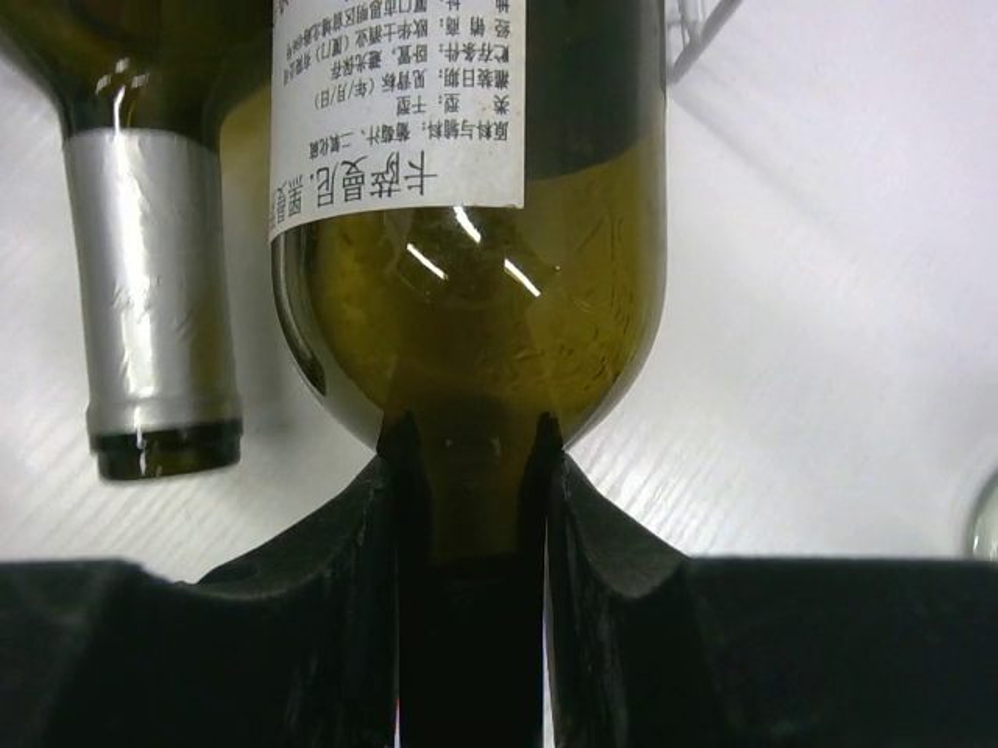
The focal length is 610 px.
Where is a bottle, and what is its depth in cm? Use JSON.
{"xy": [470, 147], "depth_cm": 8.4}
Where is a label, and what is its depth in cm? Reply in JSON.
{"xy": [399, 94], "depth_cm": 8.3}
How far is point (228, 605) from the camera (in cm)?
4.8
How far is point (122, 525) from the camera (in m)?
0.163
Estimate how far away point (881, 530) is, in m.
0.195
